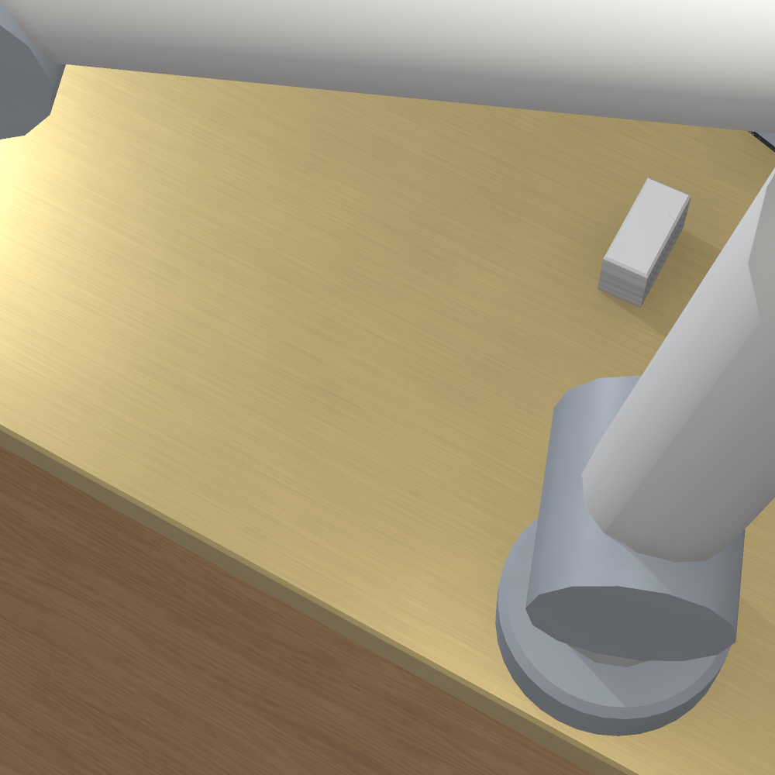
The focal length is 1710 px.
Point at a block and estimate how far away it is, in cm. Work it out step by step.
Pixel: (643, 242)
Endpoints: (615, 296), (672, 188)
Apparent span = sqrt((672 - 615)**2 + (296 - 188)**2) = 122 px
True span ~ 6.1 cm
Depth = focal length * true span / apparent span = 1710 * 6.1 / 122 = 85.5 cm
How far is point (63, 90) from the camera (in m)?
0.926
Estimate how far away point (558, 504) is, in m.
0.654
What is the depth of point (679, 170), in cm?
89.6
